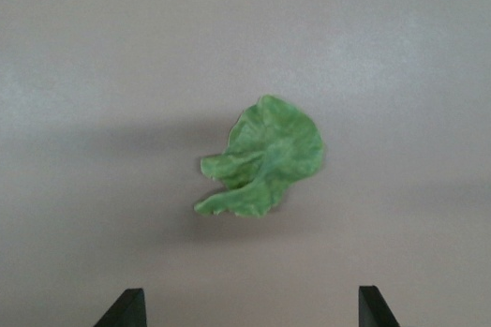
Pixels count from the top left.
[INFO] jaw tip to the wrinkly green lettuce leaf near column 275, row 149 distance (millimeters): 184
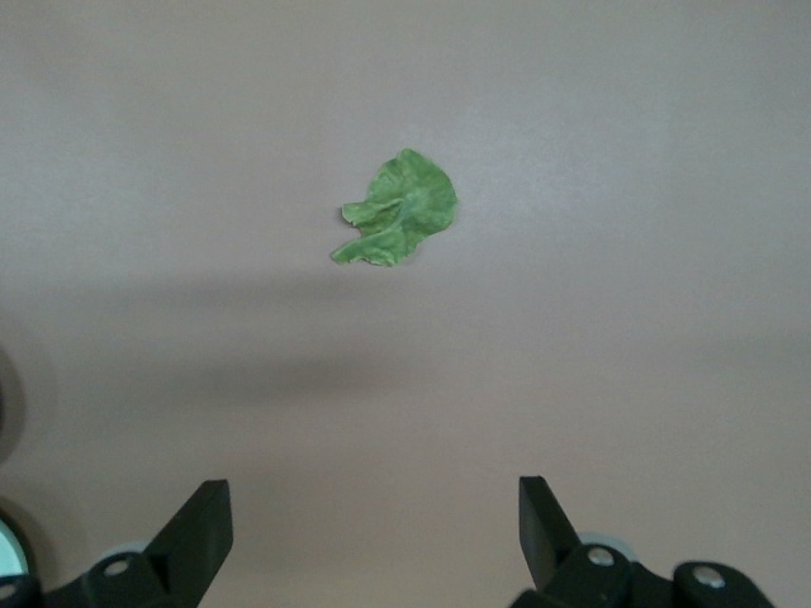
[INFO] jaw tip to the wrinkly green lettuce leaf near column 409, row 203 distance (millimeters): 354
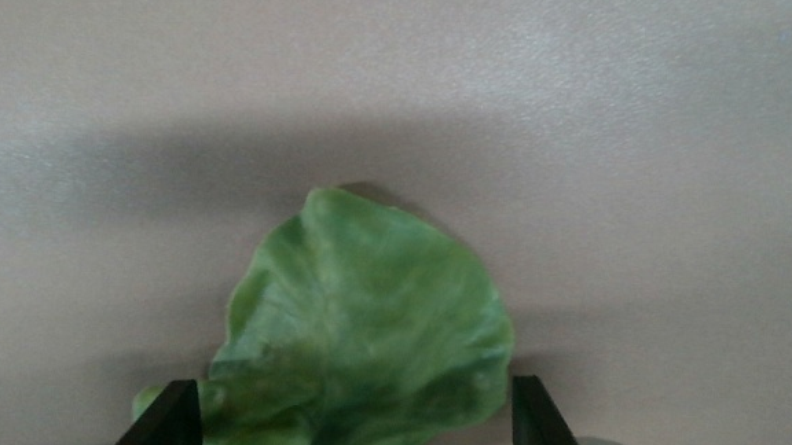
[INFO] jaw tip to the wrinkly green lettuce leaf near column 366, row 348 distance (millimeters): 20
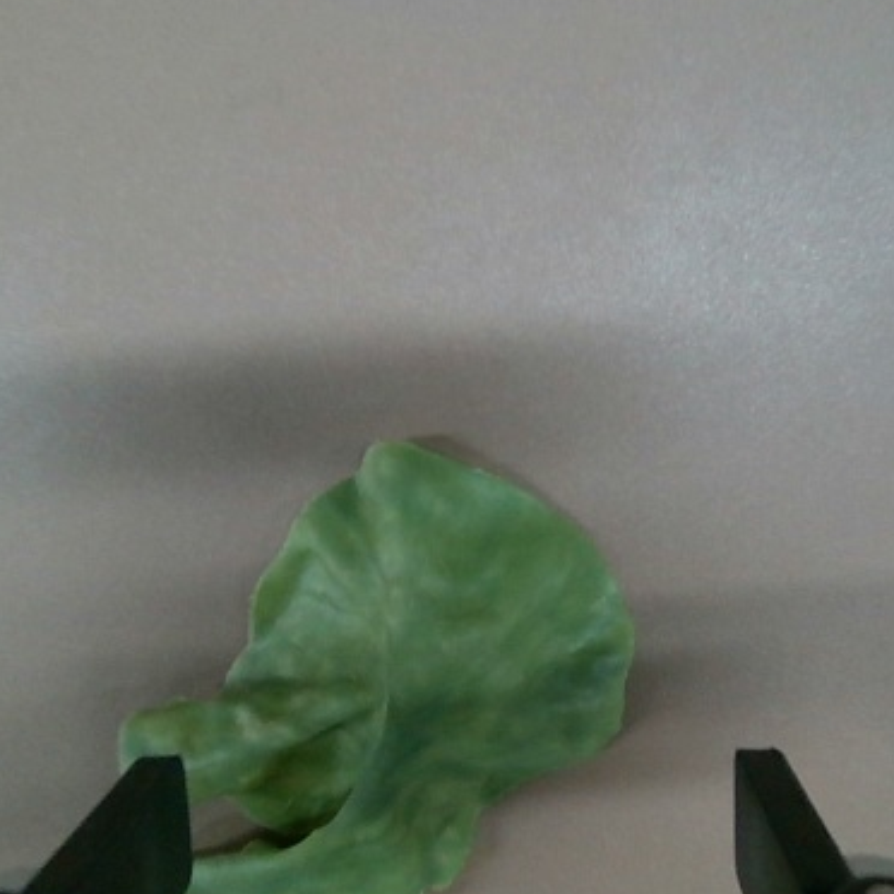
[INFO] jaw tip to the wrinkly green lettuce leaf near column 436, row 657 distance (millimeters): 46
